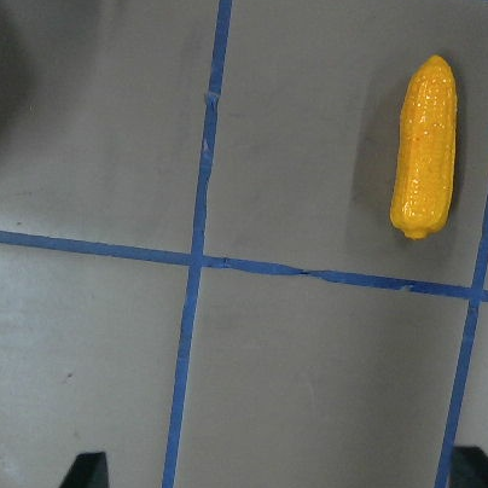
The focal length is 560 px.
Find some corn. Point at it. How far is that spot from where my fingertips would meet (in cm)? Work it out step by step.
Where the fingertips would meet: at (275, 465), depth: about 16.0 cm
Corn: at (428, 117), depth: about 41.9 cm
Ahead = object depth - fingertip depth = 41.9 - 16.0 = 25.9 cm
Right of the fingertips: about 13.2 cm
Down from the fingertips: about -16.4 cm
Distance = sqrt(ahead^2 + right^2 + down^2) = sqrt(25.9^2 + 13.2^2 + (-16.4)^2) = 33.4 cm
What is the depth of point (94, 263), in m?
0.460
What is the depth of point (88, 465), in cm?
13.6
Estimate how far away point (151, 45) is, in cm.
43.9
